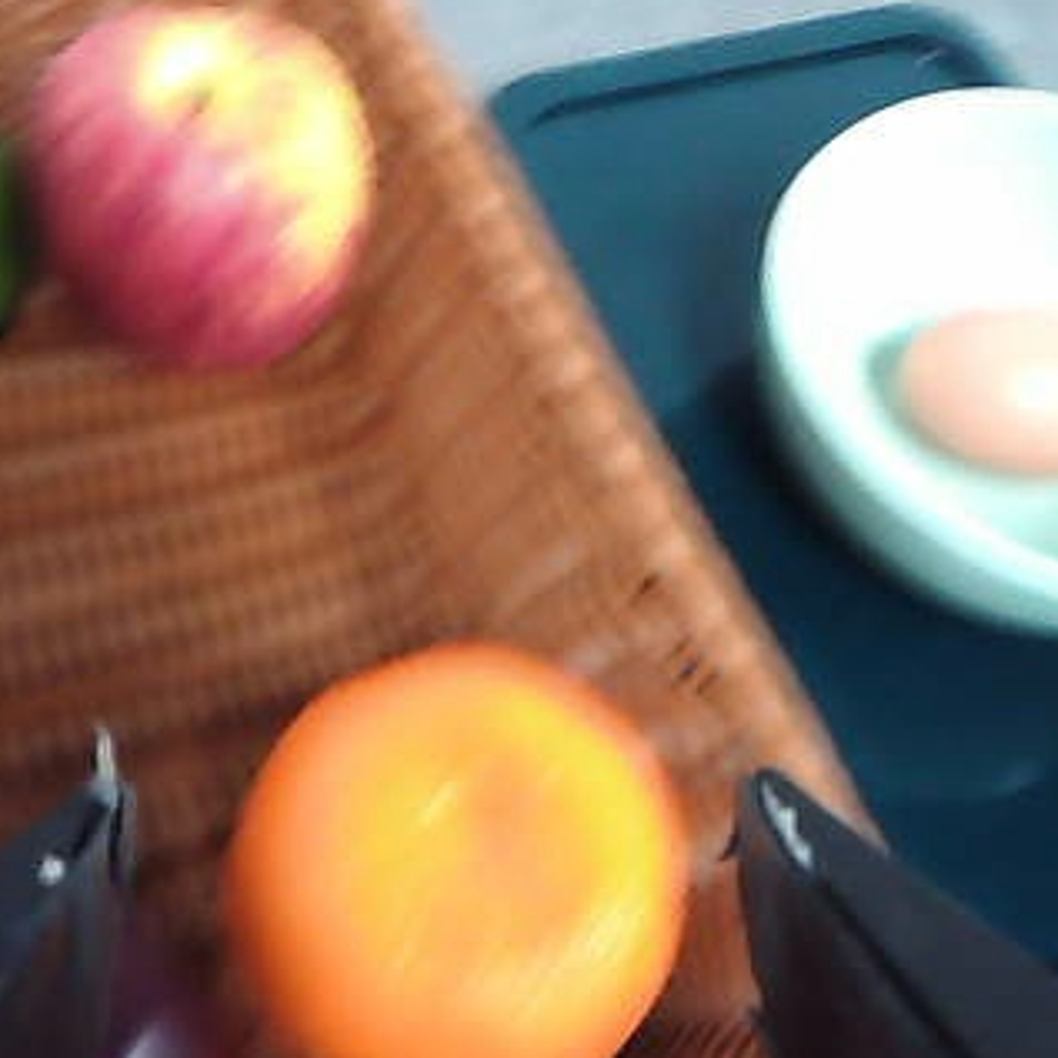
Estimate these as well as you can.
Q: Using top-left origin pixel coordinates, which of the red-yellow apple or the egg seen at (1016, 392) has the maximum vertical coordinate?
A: the egg
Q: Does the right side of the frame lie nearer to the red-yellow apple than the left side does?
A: no
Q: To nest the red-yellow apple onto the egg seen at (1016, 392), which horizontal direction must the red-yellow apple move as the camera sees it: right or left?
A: right
